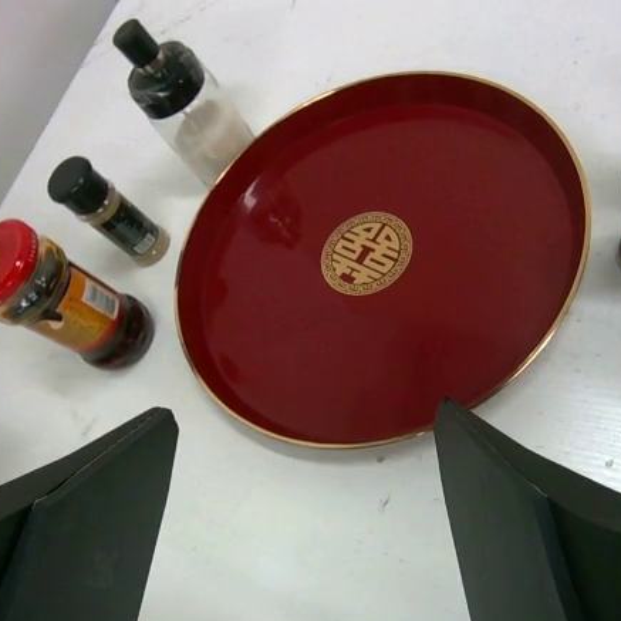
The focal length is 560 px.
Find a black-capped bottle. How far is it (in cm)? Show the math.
Pixel: (175, 91)
Opposite edges: (121, 26), (233, 160)
Size in the image = √((233 − 121)² + (160 − 26)²) = 175 px
Physical size ≈ 12.7 cm
Distance from the camera = focal length × physical size ÷ size in the image = 560 × 12.7 ÷ 175 = 40.6 cm
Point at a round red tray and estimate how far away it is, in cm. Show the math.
Pixel: (384, 256)
Opposite edges: (190, 359), (574, 157)
Size in the image = √((574 − 190)² + (359 − 157)²) = 434 px
Physical size ≈ 29.6 cm
Distance from the camera = focal length × physical size ÷ size in the image = 560 × 29.6 ÷ 434 = 38.2 cm
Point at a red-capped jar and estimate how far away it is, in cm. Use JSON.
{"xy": [14, 276], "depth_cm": 35.1}
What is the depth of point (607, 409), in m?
0.31
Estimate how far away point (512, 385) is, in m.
0.34
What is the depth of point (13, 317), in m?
0.37
